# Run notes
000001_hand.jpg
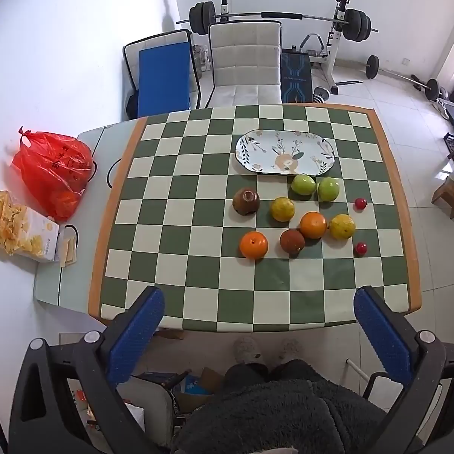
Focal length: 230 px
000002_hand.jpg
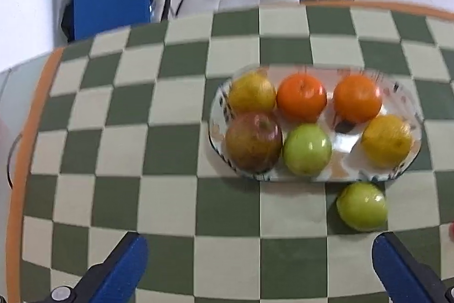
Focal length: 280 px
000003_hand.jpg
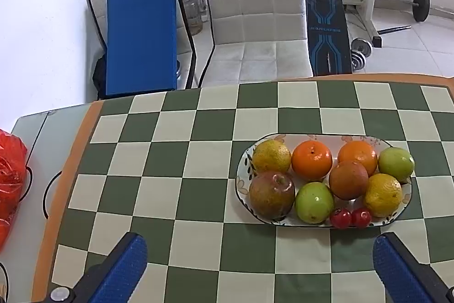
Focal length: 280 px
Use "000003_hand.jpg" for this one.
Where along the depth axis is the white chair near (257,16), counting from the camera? 1046 mm or so.
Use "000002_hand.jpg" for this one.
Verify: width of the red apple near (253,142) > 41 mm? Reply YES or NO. YES
